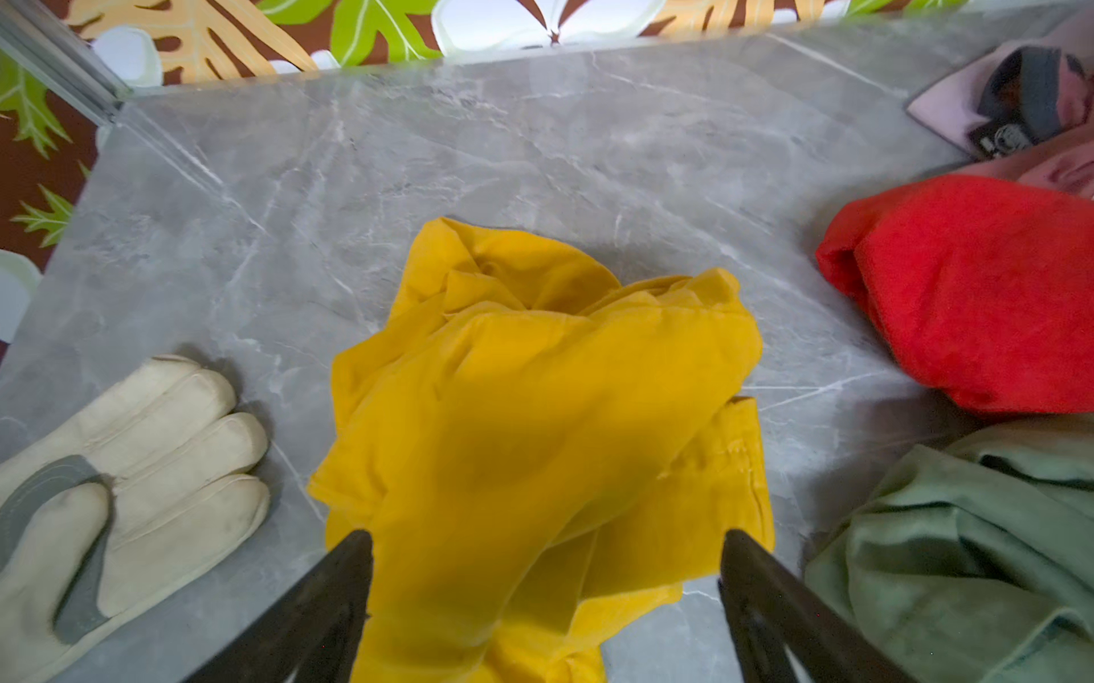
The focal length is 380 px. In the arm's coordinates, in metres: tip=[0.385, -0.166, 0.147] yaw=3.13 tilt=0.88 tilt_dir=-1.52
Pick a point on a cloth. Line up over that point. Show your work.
Cloth: at (533, 402)
Spot straight below the gripper: (546, 553)
Error right in the picture ≈ -0.003 m
Error up in the picture ≈ 0.041 m
Picture right, in the arm's axes = (cos(yaw), sin(yaw)) = (cos(3.13), sin(3.13)) = (-1.000, 0.012)
Picture up, in the arm's axes = (-sin(yaw), cos(yaw)) = (-0.012, -1.000)
Move = error right * picture right + error up * picture up = -0.003 * (-1.000, 0.012) + 0.041 * (-0.012, -1.000) = (0.003, -0.041) m
Target = tip + move = (0.385, -0.166) + (0.003, -0.041) = (0.388, -0.207) m
Length of the move = sqrt(0.003^2 + (-0.041)^2) = 0.041 m
Lined up to begin with (within 0.02 m)? 0.041 >= 0.02, so no
